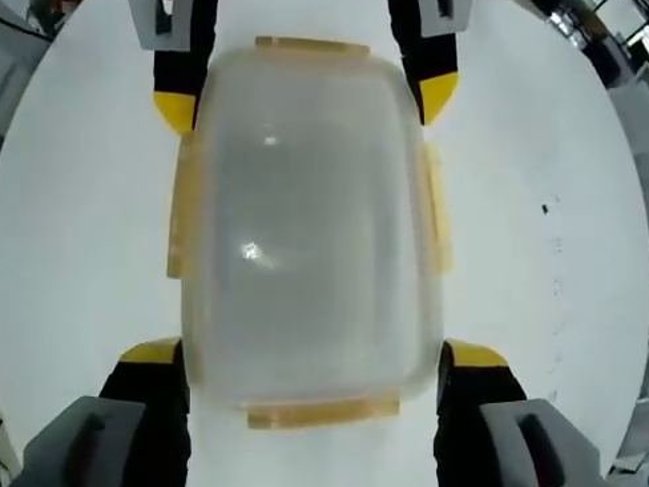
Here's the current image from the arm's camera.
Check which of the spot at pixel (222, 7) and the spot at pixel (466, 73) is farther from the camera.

spot at pixel (466, 73)

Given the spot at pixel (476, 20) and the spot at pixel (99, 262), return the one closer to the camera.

spot at pixel (99, 262)

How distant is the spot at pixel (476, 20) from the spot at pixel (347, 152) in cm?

36.9

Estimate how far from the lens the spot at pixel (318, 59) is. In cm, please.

13.5

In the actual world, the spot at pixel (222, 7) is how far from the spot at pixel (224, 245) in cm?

25.1

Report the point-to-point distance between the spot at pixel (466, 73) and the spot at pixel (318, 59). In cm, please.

20.5

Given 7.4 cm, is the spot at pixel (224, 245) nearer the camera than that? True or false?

False

